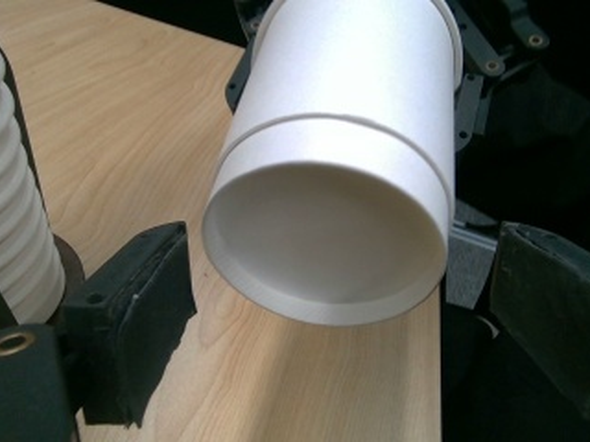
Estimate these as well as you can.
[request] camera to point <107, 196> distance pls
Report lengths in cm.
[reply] about 27.8 centimeters
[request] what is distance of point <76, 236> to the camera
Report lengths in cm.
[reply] about 24.7 centimeters
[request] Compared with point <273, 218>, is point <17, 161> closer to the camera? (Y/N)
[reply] N
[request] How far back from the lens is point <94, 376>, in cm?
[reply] about 6.9 centimeters
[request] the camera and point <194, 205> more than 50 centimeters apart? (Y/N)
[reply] N
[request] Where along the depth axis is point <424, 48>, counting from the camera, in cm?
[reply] about 11.7 centimeters
